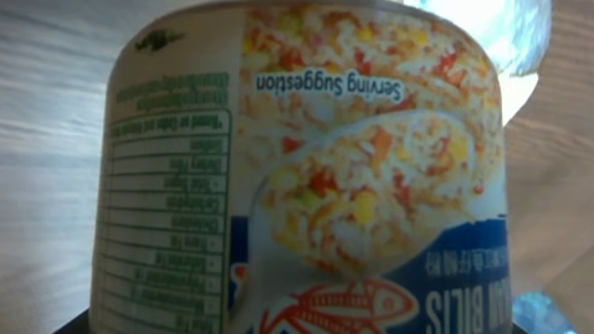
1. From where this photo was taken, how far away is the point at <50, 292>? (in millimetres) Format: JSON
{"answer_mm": 267}
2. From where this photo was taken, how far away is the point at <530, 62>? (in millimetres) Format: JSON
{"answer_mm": 216}
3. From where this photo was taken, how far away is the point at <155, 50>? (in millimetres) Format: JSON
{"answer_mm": 58}
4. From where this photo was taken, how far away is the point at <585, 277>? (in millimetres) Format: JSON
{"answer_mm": 786}
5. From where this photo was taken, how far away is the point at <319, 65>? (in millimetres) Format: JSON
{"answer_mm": 51}
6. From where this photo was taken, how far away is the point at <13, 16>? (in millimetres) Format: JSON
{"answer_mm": 150}
